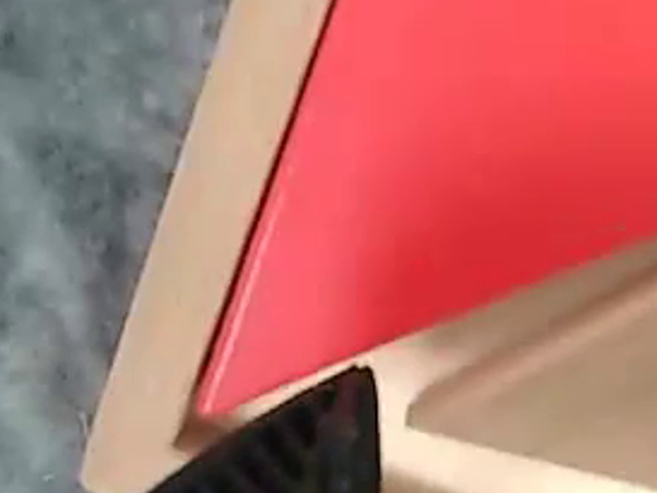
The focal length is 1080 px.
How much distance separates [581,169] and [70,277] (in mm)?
65

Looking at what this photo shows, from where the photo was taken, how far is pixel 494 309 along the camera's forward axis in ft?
0.428

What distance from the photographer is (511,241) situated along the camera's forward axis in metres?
0.121

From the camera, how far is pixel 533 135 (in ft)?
0.385

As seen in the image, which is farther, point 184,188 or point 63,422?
point 63,422

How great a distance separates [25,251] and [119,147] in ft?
0.060

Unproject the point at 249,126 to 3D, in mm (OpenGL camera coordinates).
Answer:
(-9, 13, -122)

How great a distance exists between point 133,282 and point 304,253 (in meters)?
0.026

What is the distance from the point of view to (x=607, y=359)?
12.8 centimetres

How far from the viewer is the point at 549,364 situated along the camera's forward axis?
12.8cm

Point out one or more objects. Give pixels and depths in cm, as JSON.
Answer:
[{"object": "bare hollow", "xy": [602, 378], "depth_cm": 12.8}]

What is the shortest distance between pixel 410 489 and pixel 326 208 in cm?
4.0

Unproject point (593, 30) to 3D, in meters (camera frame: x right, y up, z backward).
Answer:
(0.028, 0.023, -0.113)

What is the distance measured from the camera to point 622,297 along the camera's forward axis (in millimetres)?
126

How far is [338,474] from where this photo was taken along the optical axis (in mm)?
109

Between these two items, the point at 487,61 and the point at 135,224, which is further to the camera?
the point at 135,224

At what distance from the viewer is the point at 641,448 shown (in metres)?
0.130

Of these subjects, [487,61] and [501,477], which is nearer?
[487,61]
